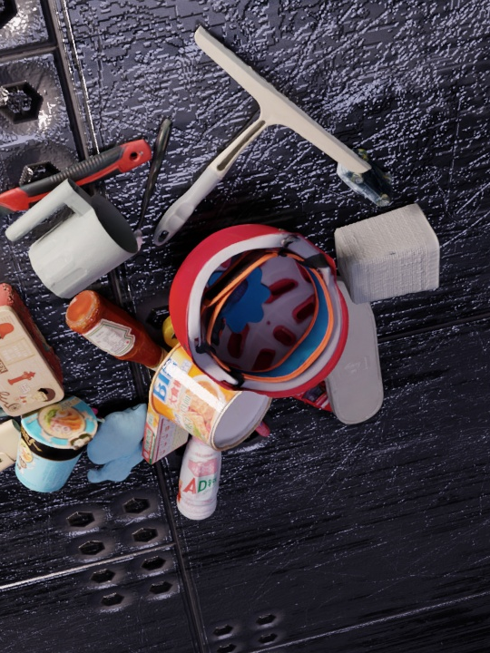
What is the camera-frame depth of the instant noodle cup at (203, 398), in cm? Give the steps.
Edges: (156, 371), (255, 429)
Real size across the line of sight ~ 15.8 cm
Apparent size = sqrt((255 - 156)**2 + (429 - 371)**2) = 115 px
Focal length ~ 830 px
Distance = focal length * real size / apparent size = 830 * 15.8 / 115 = 114.0 cm
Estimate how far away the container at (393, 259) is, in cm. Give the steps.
Edges: (337, 268), (439, 242)
Real size across the line of sight ~ 13.7 cm
Apparent size = sqrt((439 - 337)**2 + (268 - 242)**2) = 105 px
Distance = focal length * real size / apparent size = 830 * 13.7 / 105 = 108.3 cm
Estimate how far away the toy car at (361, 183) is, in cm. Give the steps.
Edges: (339, 164), (384, 206)
Real size across the line of sight ~ 7.6 cm
Apparent size = sqrt((384 - 339)**2 + (206 - 164)**2) = 62 px
Distance = focal length * real size / apparent size = 830 * 7.6 / 62 = 101.7 cm
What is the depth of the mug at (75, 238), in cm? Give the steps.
Edges: (33, 270), (115, 206)
Real size across the line of sight ~ 12.1 cm
Apparent size = sqrt((115 - 33)**2 + (270 - 206)**2) = 104 px
Distance = focal length * real size / apparent size = 830 * 12.1 / 104 = 96.6 cm
